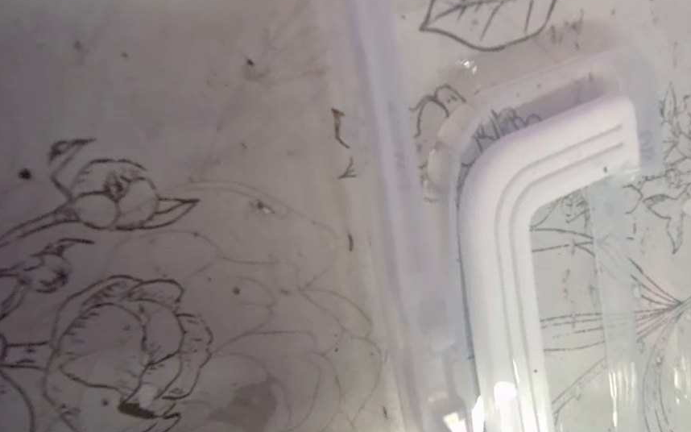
Operator: In the actual world, the spot at pixel (14, 267) is how far from the spot at pixel (553, 72)? Reply in plain English.
Robot: Somewhere around 12 cm.
Operator: Tell me how far into the scene the spot at pixel (14, 267) sits, measured from the camera. Reply in plain English.
Robot: Around 12 cm.
Operator: camera to the spot at pixel (553, 72) distance pls
Reply in plain English.
Robot: Estimated at 14 cm.
Operator: Distance of the spot at pixel (495, 193) relative to the spot at pixel (280, 129)? Reply in plain English.
Robot: Roughly 5 cm in a straight line.
